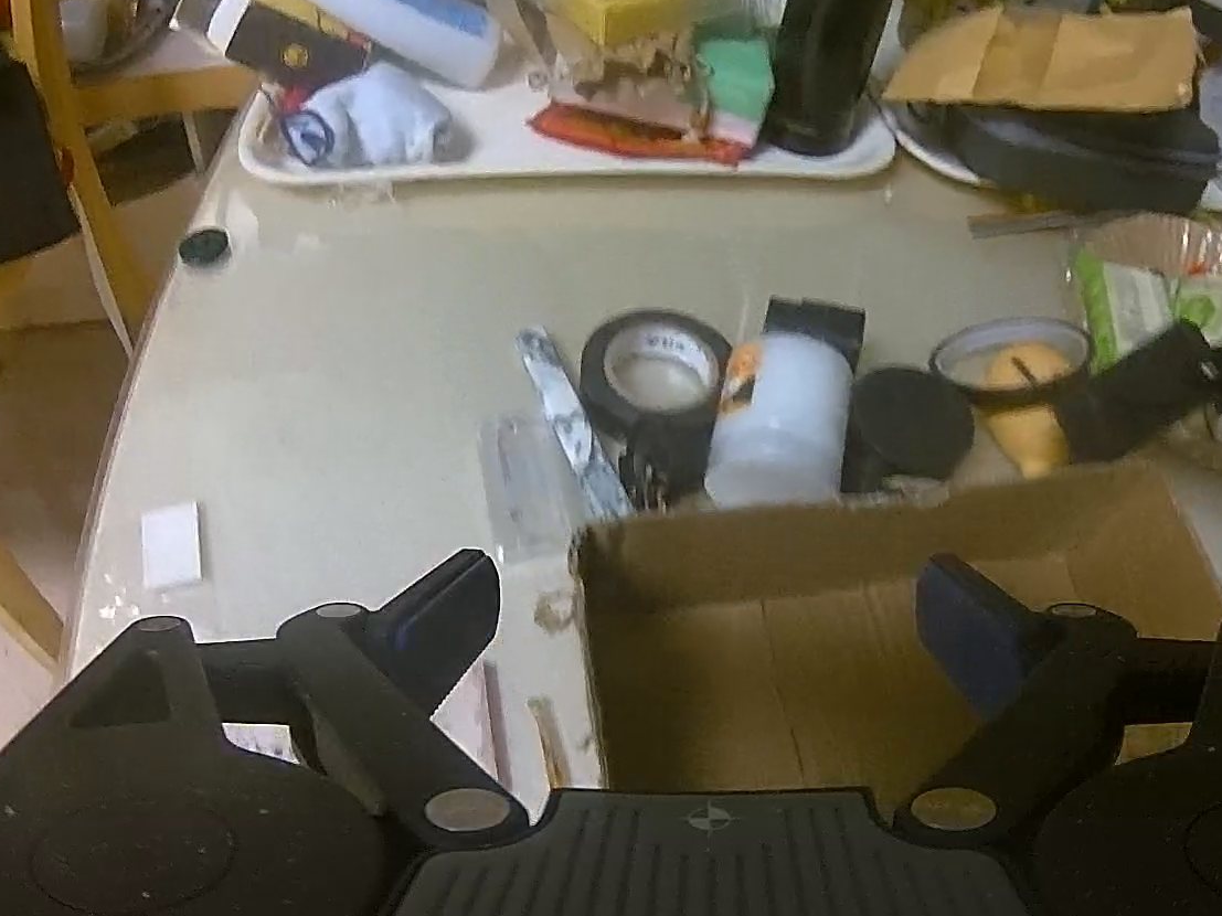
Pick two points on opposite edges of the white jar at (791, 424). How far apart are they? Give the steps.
Physical size: about 5.0 cm
Edge pixels: (719, 416), (845, 431)
Apparent size = sqrt((845 - 719)^2 + (431 - 416)^2) = 127 px
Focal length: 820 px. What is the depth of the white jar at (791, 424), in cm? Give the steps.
Distance = focal length * physical size / apparent size = 820 * 5.0 / 127 = 32.3 cm
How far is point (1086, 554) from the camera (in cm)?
32.7
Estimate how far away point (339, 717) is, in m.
0.072
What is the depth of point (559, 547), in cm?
31.6
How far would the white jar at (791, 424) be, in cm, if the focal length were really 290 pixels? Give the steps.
Distance = focal length * physical size / apparent size = 290 * 5.0 / 127 = 11.4 cm
